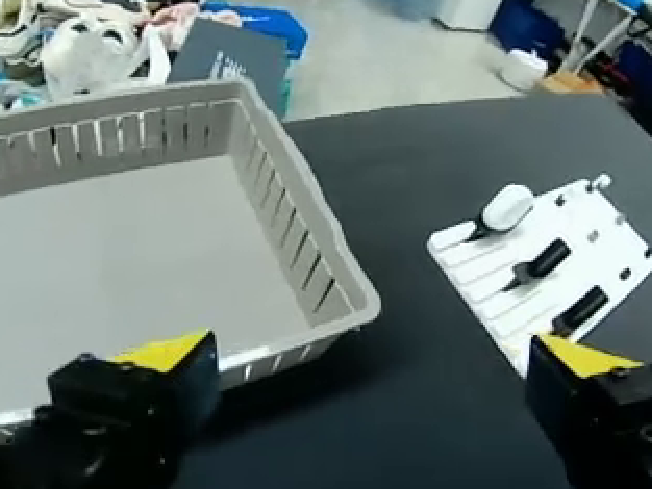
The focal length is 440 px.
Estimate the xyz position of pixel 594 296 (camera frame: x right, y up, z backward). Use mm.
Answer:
(236, -55, -340)

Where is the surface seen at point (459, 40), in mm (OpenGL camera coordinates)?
(883, 1362, -2624)

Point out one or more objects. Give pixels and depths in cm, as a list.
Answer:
- case (507, 207): 37.1 cm
- box (307, 256): 31.2 cm

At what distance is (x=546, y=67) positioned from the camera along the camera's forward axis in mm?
2299

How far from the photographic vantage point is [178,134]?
0.372 metres

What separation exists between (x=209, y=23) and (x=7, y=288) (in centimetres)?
68.1

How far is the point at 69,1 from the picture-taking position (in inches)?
29.14

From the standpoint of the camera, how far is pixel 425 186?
1.469 feet

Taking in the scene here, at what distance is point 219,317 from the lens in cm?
31.5

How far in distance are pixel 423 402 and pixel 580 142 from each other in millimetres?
517

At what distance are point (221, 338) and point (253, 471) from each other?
0.098 m

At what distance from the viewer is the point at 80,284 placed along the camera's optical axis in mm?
300

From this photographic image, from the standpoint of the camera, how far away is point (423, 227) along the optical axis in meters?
0.411

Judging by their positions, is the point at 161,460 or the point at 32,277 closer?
the point at 161,460

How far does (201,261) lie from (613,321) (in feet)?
1.314

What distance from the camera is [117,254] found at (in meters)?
0.323

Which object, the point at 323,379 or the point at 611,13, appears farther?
the point at 611,13

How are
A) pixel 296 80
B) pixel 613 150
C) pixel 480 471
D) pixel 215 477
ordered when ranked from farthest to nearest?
pixel 296 80
pixel 613 150
pixel 480 471
pixel 215 477
